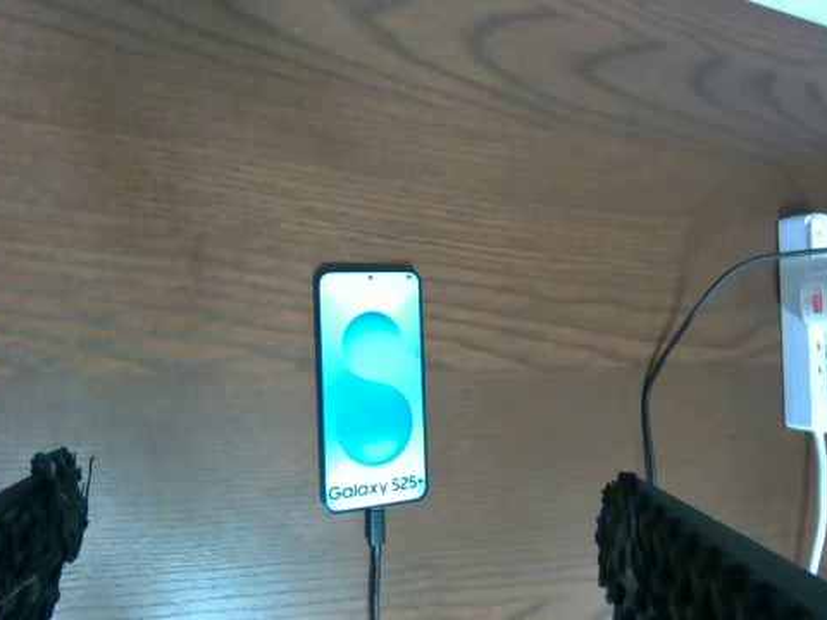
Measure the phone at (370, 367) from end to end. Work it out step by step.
Physical size ~ 16.0 cm
Edge pixels: (367, 264), (375, 505)
Size in the image = sqrt((375 - 367)**2 + (505 - 264)**2) = 241 px
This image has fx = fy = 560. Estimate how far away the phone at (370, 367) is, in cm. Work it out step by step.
Depth = focal length * physical size / size in the image = 560 * 16.0 / 241 = 37.2 cm
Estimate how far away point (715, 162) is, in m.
0.512
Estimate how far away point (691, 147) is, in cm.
50.2
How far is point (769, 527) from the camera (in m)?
0.521
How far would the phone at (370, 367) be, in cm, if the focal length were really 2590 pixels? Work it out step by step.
Depth = focal length * physical size / size in the image = 2590 * 16.0 / 241 = 172.0 cm
